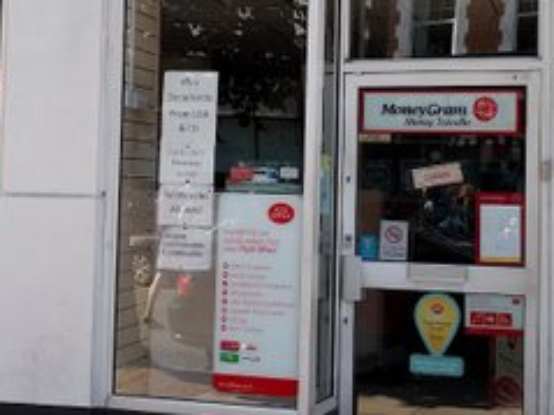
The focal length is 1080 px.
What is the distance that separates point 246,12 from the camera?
609cm

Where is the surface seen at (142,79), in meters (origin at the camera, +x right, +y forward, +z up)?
(-0.76, 6.16, 0.72)

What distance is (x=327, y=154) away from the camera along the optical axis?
19.8 feet

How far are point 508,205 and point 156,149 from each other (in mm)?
1999

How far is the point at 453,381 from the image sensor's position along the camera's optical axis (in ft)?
19.7

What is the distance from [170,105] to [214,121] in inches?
11.0

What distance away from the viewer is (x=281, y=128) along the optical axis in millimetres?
5907

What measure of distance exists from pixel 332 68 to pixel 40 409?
2.50m

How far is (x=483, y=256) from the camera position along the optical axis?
5955mm

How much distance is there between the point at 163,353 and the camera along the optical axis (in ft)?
20.1

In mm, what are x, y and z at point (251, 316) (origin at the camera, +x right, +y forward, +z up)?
(-139, 5908, -599)

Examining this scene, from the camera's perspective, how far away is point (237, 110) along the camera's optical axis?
6.04m

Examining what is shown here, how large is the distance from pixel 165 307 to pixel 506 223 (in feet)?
6.46

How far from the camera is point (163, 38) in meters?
6.20

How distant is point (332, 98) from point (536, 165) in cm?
119

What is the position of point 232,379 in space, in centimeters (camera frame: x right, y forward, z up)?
(-24, 592, -95)

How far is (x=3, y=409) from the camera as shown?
19.8 ft

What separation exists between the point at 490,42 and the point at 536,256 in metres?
1.22
